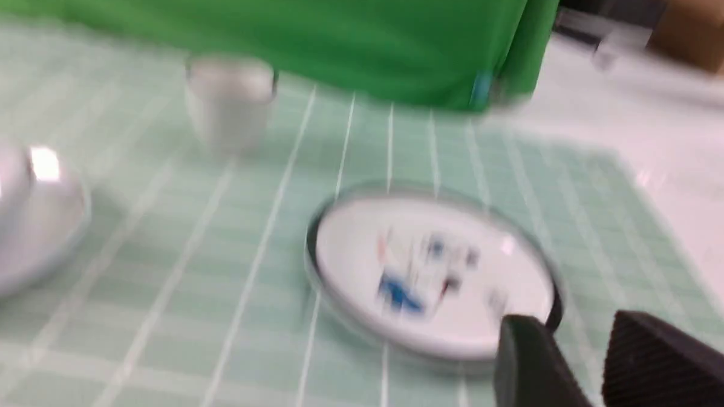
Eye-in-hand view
Find the distance between point [244, 205] and the camera.
[a] 45.2 cm
[b] 25.9 cm
[a] 45.2 cm
Work out which of point [655, 162] and point [240, 335] is closer to the camera.
[a] point [655, 162]
[b] point [240, 335]
[b] point [240, 335]
depth from camera for the cartoon plate seen at [429, 224]
[a] 47.6 cm
[b] 22.1 cm
[a] 47.6 cm
I'd like to know which is nearer the camera: point [233, 297] or point [129, 362].
[a] point [233, 297]
[b] point [129, 362]
[b] point [129, 362]
